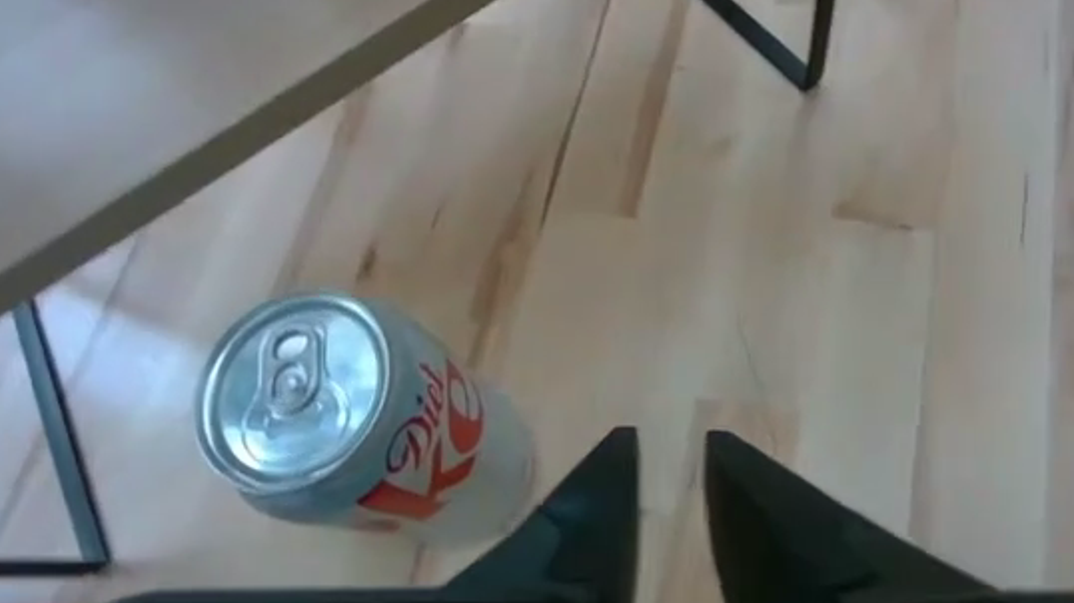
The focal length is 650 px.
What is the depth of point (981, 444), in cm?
24.6
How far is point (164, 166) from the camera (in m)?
0.163
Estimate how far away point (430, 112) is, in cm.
34.3
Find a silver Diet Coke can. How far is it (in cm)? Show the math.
Location: (338, 436)
Opposite edges: (350, 525), (386, 306)
Span in pixels = √((386 − 350)² + (525 − 306)²) = 222 px
Physical span ≈ 5.8 cm
Distance from the camera = focal length × physical span / span in pixels = 650 × 5.8 / 222 = 17.0 cm
